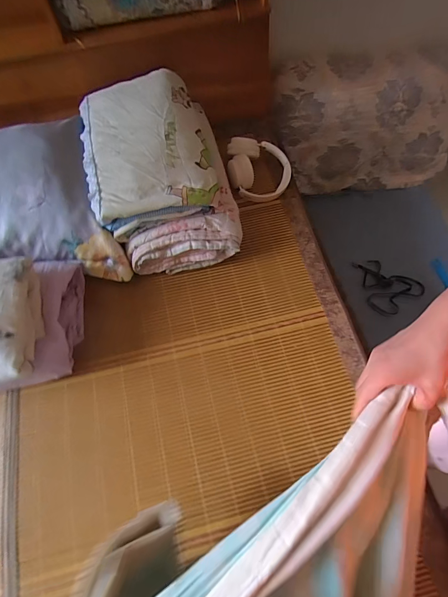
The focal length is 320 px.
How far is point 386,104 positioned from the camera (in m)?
1.024

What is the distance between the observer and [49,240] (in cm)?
69.0

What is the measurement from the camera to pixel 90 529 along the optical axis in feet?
1.897

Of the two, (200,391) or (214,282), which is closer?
(200,391)

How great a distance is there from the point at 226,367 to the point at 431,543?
1.582 ft

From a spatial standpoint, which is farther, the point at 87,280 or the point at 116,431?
the point at 87,280

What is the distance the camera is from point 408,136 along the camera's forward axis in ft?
3.684

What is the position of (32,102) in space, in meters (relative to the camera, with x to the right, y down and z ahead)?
(-0.476, -0.489, 0.797)

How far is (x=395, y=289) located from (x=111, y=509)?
104.7 centimetres

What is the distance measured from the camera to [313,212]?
120.8 cm

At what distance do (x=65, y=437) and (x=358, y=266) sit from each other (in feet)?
3.369

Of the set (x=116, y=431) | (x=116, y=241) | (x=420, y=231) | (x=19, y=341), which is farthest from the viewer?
(x=420, y=231)

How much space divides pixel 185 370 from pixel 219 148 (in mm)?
586

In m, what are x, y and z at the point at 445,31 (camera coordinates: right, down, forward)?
(0.744, -0.899, 1.073)

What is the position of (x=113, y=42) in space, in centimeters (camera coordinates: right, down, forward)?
(-27.0, -62.7, 78.2)

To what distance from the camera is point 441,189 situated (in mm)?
1240

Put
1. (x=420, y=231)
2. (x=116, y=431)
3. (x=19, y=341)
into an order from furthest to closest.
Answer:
(x=420, y=231)
(x=116, y=431)
(x=19, y=341)

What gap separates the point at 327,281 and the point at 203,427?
1.436 ft

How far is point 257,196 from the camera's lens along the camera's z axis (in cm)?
83.6

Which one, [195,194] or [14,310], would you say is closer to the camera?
[14,310]

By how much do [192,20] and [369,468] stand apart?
37.93 inches

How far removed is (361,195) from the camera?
4.067ft

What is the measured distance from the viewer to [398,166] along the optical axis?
1.215m
